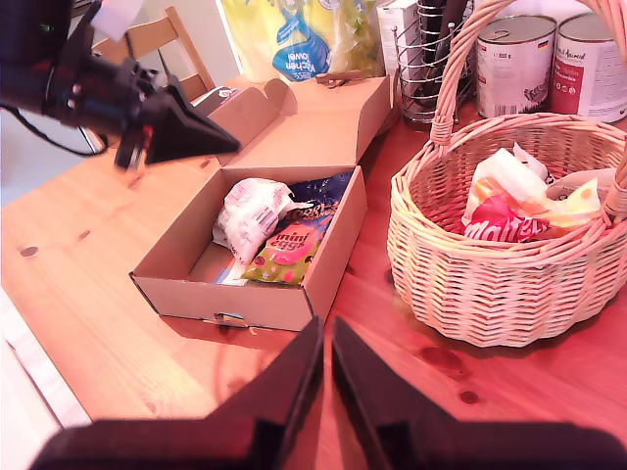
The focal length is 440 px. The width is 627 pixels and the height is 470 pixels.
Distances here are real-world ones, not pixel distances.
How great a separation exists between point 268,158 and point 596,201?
1.302 ft

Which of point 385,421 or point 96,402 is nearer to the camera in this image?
point 385,421

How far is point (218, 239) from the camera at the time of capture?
55.0 centimetres

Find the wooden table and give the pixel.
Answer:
[97, 333]

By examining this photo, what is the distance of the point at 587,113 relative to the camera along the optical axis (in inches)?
22.90

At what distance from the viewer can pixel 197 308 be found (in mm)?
452

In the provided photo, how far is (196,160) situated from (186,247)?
11.13 inches

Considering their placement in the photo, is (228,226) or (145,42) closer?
(228,226)

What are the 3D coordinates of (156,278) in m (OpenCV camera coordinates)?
(-0.160, 0.040, 0.435)

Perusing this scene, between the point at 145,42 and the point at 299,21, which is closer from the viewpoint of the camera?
the point at 299,21

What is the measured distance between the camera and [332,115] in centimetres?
65.9

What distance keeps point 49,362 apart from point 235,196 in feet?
0.875

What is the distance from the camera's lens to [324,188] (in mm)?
547

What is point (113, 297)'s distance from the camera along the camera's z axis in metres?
0.531

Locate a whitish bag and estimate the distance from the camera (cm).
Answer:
[253, 211], 50.1 cm

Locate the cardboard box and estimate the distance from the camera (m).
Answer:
[323,269], 0.423 m

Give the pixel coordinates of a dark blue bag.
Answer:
[319,196]

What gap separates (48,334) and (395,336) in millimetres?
391

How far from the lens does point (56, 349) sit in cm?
48.5

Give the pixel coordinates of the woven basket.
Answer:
[491,285]

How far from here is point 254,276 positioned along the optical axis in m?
0.477

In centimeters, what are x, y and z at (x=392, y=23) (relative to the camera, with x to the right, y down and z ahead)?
(10.4, -30.7, 64.0)
